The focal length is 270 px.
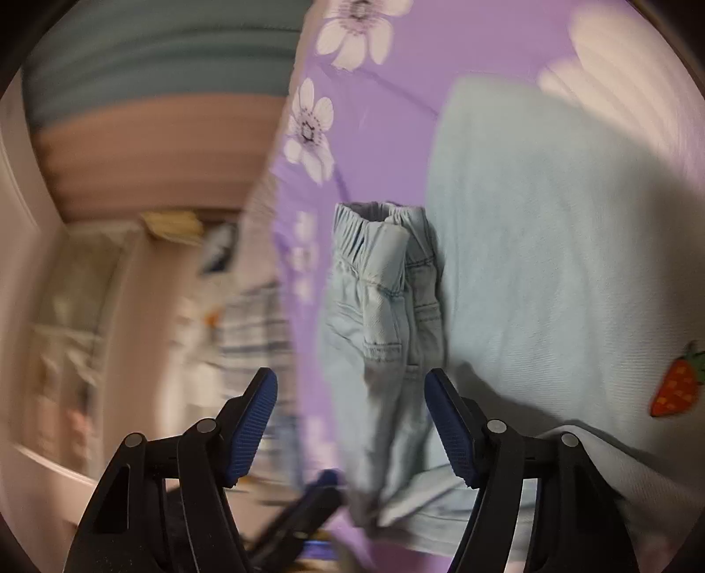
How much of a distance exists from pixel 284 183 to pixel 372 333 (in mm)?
613

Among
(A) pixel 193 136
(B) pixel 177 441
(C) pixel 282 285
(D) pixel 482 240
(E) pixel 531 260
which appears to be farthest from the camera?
(A) pixel 193 136

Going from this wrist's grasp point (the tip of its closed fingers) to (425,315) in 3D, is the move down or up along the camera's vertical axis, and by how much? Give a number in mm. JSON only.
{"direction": "up", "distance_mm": 30}

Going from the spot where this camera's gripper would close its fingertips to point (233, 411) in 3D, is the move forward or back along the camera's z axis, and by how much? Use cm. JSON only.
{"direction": "back", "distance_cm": 4.7}

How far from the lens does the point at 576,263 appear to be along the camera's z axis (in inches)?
2.66

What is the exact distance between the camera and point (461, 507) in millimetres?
102

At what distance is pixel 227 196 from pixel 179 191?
306 millimetres

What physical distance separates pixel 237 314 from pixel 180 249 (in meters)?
1.00

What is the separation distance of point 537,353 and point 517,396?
0.81 inches

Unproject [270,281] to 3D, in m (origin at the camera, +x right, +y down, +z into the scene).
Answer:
(-0.294, -0.074, 0.965)

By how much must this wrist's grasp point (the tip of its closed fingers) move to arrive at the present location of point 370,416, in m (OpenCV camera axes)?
(0.008, 0.021, 0.001)

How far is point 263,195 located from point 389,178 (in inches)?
41.37

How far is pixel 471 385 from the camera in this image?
0.12m

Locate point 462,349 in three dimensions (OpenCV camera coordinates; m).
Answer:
(0.054, 0.023, 0.125)

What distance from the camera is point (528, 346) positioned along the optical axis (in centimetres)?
8.8

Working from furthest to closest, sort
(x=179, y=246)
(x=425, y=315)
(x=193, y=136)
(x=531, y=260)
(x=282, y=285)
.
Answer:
(x=179, y=246), (x=193, y=136), (x=282, y=285), (x=425, y=315), (x=531, y=260)

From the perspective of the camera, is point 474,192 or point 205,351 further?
point 205,351

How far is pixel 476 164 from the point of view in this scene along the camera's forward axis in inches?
4.41

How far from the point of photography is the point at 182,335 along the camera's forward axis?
4.017 ft

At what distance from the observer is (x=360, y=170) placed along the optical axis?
291mm

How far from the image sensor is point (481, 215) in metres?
0.11

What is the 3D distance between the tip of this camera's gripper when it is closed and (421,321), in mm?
45

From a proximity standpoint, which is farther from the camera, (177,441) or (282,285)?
(282,285)

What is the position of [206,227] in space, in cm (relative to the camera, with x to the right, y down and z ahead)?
(-95.7, -49.2, 158.6)

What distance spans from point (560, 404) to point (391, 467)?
0.10 m

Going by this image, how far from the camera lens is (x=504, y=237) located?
102mm
